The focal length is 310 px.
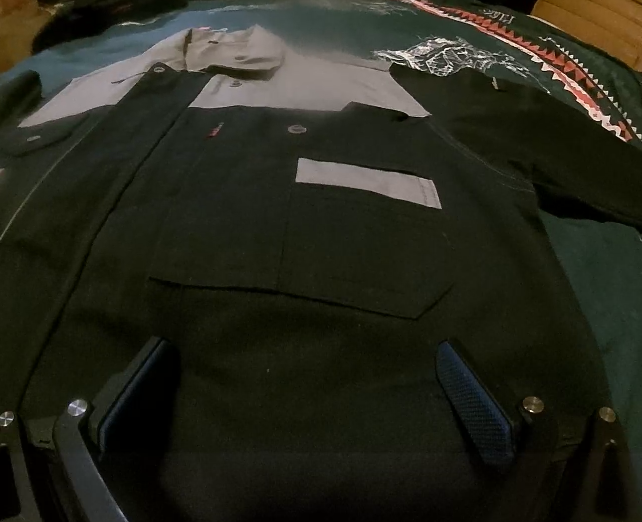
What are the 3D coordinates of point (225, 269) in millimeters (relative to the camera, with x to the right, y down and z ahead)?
(-35, 3, 109)

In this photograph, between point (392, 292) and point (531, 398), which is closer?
point (531, 398)

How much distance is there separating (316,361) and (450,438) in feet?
0.167

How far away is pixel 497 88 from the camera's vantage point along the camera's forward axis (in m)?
0.237

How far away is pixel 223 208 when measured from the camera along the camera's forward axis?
0.129 m

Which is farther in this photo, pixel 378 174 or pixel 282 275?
pixel 378 174

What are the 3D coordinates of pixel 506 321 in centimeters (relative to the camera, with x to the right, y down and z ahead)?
(7.3, 2.4, 10.4)

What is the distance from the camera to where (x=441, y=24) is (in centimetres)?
41.4

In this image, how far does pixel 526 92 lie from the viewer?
231mm

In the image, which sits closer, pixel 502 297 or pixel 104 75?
pixel 502 297

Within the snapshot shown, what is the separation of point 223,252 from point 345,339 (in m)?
0.056

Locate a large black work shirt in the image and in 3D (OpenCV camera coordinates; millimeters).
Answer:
[258, 230], at (-25, -12, 122)

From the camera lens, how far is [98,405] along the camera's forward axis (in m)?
0.059

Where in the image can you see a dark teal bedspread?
(634, 300)

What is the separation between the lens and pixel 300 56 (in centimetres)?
27.7

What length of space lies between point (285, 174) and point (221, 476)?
0.129 m

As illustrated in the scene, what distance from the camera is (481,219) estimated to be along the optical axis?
13.7 centimetres

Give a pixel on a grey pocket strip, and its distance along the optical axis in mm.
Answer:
(367, 183), 146 mm

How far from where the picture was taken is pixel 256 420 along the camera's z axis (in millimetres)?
83

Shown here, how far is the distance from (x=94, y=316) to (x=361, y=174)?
0.138 m
